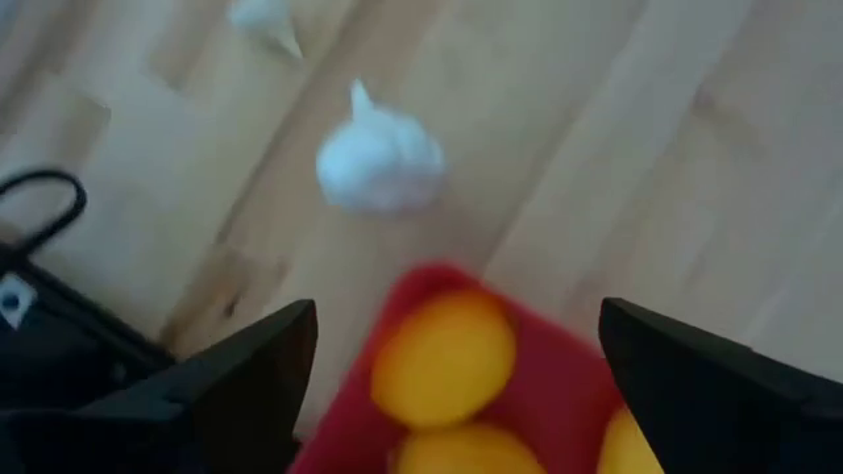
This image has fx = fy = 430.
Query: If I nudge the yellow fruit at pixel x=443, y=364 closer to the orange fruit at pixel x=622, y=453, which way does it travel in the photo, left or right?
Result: Right
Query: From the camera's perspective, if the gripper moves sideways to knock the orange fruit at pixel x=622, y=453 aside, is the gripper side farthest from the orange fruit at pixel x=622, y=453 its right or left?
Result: Left
